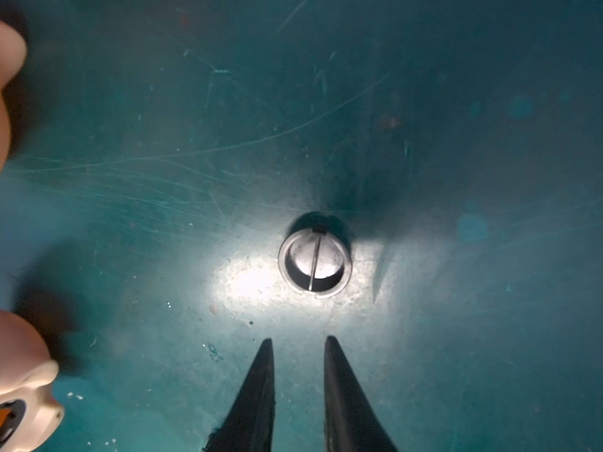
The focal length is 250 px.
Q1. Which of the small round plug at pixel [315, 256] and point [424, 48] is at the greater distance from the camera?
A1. Looks like the small round plug at pixel [315, 256].

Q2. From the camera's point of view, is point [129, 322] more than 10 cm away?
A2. Yes.

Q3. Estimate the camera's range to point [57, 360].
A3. About 20.1 cm from the camera.

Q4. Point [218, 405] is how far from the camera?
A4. 18.4 cm.

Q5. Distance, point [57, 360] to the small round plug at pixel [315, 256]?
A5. Roughly 23.2 cm.

